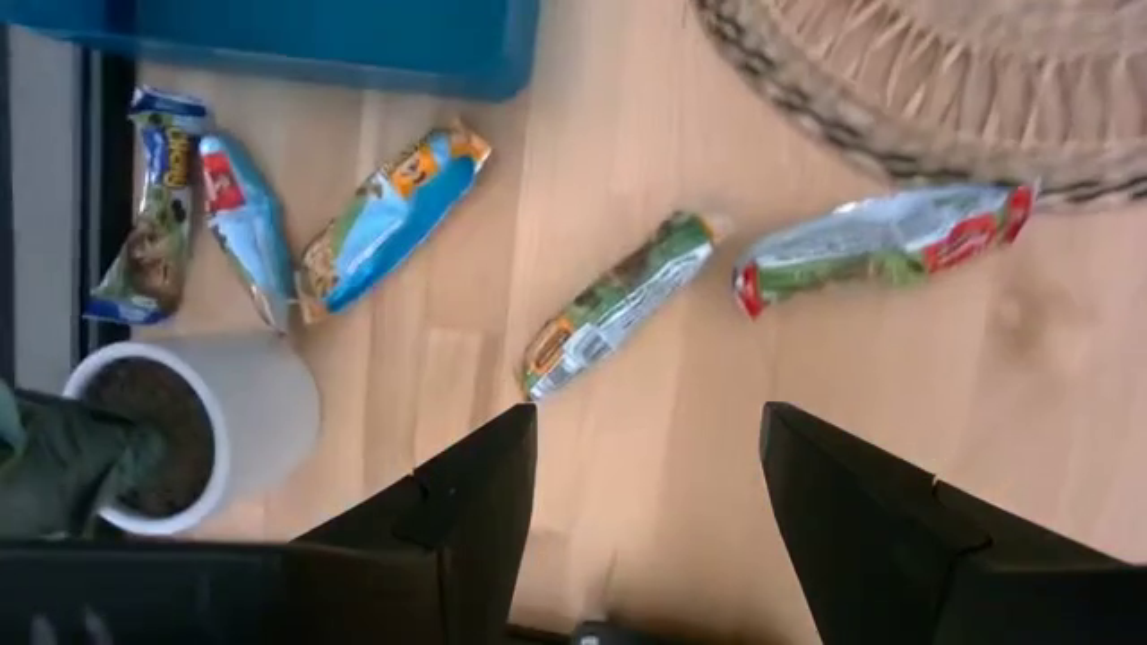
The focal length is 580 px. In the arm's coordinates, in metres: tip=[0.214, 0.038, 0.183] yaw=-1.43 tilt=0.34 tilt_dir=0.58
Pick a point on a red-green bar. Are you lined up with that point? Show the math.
Red-green bar: at (875, 240)
Going straight down, the gripper lands at: (655, 349)
Gap right in the picture ≈ 0.099 m
Gap up in the picture ≈ 0.053 m
Picture right, in the arm's axes = (cos(yaw), sin(yaw)) = (cos(-1.43), sin(-1.43)) = (0.140, -0.990)
Picture up, in the arm's axes = (-sin(yaw), cos(yaw)) = (0.990, 0.140)
Move = gap right * picture right + gap up * picture up = 0.099 * (0.140, -0.990) + 0.053 * (0.990, 0.140) = (0.066, -0.091) m
Target = tip + move = (0.214, 0.038) + (0.066, -0.091) = (0.280, -0.053) m
Length of the move = sqrt(0.066^2 + (-0.091)^2) = 0.112 m
Lined up (within 0.02 m)? 0.112 >= 0.02, so no
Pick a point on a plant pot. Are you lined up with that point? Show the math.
Plant pot: at (198, 421)
Going straight down, the gripper lands at: (655, 349)
Gap right in the picture ≈ -0.210 m
Gap up in the picture ≈ -0.031 m
Picture right, in the arm's axes = (cos(yaw), sin(yaw)) = (cos(-1.43), sin(-1.43)) = (0.140, -0.990)
Picture up, in the arm's axes = (-sin(yaw), cos(yaw)) = (0.990, 0.140)
Move = gap right * picture right + gap up * picture up = -0.210 * (0.140, -0.990) + (-0.031) * (0.990, 0.140) = (-0.060, 0.204) m
Target = tip + move = (0.214, 0.038) + (-0.060, 0.204) = (0.154, 0.242) m
Length of the move = sqrt((-0.060)^2 + 0.204^2) = 0.213 m
Lined up (within 0.02 m)? 0.213 >= 0.02, so no
